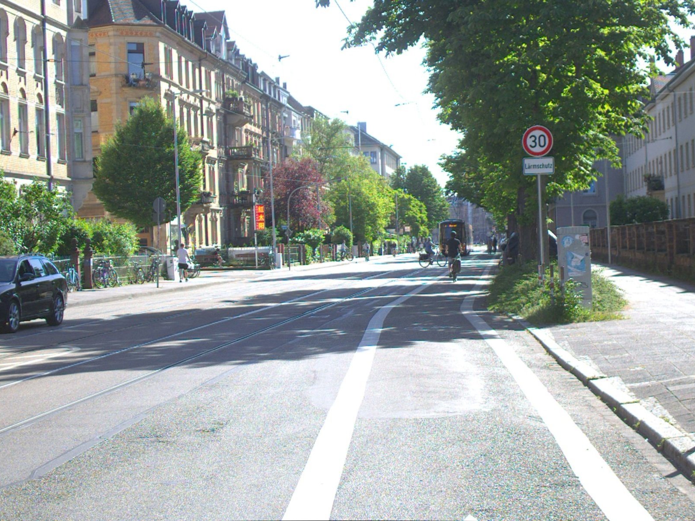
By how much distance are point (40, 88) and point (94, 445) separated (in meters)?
58.0

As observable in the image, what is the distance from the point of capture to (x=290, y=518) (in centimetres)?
829

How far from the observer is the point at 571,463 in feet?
33.9

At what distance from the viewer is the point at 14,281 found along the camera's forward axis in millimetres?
28237

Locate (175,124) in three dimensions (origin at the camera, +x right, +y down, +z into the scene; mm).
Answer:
(-9128, -7157, 78918)

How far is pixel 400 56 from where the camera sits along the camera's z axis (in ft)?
148

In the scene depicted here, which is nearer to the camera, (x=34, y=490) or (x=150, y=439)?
(x=34, y=490)

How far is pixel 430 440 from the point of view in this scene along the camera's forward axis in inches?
444

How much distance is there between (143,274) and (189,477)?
170 ft

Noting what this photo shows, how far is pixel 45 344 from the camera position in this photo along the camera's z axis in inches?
952

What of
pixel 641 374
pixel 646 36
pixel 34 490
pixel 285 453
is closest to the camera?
pixel 34 490

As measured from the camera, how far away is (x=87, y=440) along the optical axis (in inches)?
464

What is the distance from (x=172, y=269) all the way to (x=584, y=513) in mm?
57226

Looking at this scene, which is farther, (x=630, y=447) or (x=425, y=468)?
(x=630, y=447)

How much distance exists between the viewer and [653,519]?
27.4 ft

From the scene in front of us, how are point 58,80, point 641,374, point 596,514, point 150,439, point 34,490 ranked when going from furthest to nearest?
point 58,80 → point 641,374 → point 150,439 → point 34,490 → point 596,514

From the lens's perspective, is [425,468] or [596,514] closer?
[596,514]

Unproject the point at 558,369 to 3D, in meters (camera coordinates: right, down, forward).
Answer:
(2.48, 1.27, 17.52)

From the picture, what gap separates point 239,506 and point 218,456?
6.89 feet

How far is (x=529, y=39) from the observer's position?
29833mm

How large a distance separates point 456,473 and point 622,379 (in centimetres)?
587

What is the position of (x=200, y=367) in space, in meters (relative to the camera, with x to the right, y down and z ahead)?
(-1.81, 1.32, 18.39)

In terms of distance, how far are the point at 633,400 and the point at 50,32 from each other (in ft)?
193
